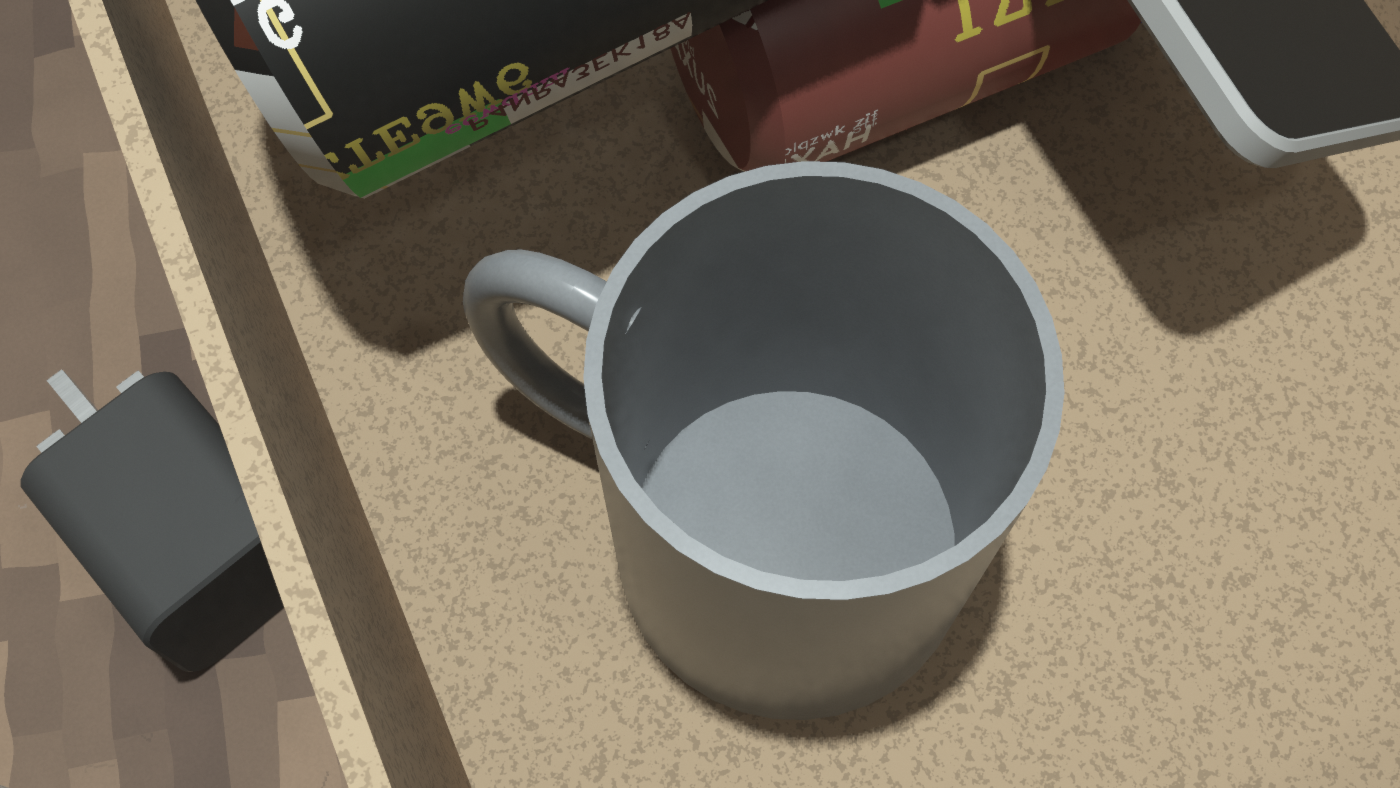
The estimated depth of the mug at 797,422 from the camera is 34.1 cm.
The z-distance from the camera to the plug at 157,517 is 30.1 cm.
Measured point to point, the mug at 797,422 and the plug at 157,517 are 14.3 cm apart.
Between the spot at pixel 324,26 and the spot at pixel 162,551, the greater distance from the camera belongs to the spot at pixel 162,551.
